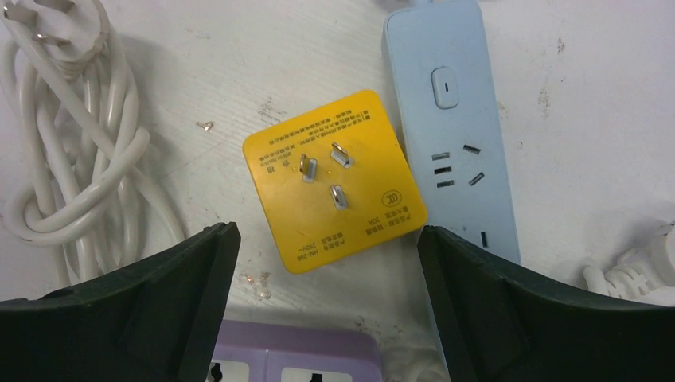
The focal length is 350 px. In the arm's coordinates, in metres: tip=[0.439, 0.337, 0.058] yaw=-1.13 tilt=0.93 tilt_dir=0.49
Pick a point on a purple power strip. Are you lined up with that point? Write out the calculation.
Purple power strip: at (275, 348)
Where the gripper would land if lowered straight down: (328, 232)
Gap right in the image ~ -0.027 m
Gap up in the image ~ -0.057 m
Image right, in the arm's axes = (cos(yaw), sin(yaw)) = (cos(-1.13), sin(-1.13)) = (0.427, -0.904)
Image up, in the arm's axes = (-sin(yaw), cos(yaw)) = (0.904, 0.427)
Move = gap right * image right + gap up * image up = -0.027 * (0.427, -0.904) + (-0.057) * (0.904, 0.427) = (-0.063, 0.000) m
Target = tip + move = (0.439, 0.337) + (-0.063, 0.000) = (0.376, 0.337) m
Length of the move = sqrt((-0.063)**2 + 0.000**2) = 0.063 m
Lined up (within 0.02 m)? 0.063 >= 0.02, so no
